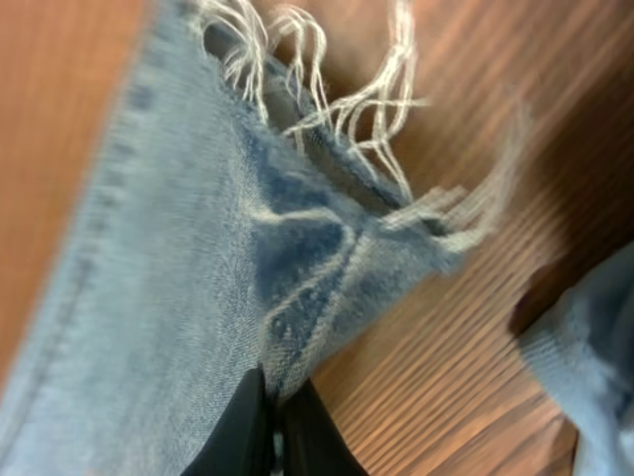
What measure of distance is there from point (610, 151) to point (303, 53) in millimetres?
91

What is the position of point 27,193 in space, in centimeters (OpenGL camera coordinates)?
(-13.3, 2.0, -18.4)

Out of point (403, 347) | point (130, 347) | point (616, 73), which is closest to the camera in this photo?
point (616, 73)

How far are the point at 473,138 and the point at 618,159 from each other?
3.7 centimetres

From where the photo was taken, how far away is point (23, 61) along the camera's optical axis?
0.164 meters

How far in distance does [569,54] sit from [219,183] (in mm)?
112

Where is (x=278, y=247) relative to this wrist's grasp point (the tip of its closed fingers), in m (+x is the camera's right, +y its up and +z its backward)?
(-0.004, 0.031, -0.058)

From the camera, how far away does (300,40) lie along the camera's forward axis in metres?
0.134

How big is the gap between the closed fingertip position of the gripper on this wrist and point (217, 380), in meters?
0.099

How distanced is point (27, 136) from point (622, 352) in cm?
22.5

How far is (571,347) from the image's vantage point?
124 millimetres

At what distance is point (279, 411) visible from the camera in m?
0.076

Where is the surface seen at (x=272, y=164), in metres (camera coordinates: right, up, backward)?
(-0.015, 0.025, -0.145)

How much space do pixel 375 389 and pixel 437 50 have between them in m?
0.119

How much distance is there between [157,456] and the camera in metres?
0.212

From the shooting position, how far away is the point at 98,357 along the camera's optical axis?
7.97 inches

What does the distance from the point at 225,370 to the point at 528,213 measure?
0.129m

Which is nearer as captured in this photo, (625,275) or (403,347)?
(625,275)

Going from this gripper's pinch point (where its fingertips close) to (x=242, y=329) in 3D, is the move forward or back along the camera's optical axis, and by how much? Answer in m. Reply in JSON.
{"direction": "forward", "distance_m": 0.075}

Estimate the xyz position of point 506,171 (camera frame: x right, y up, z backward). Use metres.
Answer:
(0.055, 0.020, -0.131)

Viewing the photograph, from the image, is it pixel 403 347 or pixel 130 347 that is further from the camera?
pixel 130 347

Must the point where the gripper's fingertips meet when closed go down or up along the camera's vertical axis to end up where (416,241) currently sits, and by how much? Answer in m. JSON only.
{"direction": "up", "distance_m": 0.033}

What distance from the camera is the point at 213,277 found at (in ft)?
0.551

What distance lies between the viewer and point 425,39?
0.413ft

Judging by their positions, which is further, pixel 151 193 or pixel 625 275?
pixel 151 193

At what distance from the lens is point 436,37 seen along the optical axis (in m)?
0.125

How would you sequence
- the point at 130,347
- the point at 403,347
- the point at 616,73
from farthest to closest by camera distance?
1. the point at 130,347
2. the point at 403,347
3. the point at 616,73
